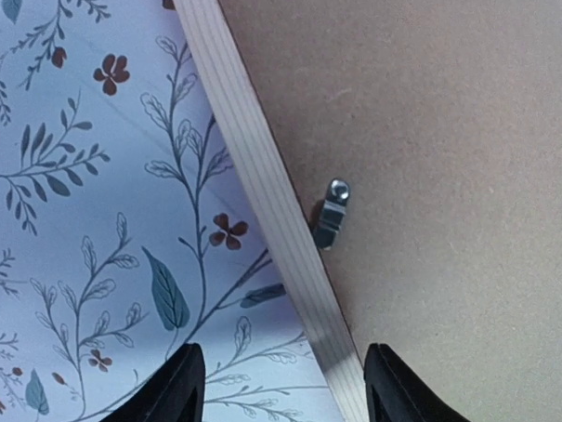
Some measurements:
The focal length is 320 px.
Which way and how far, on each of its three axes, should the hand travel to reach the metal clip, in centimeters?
Right: 1.8cm / up: 3.4cm / forward: 4.1cm
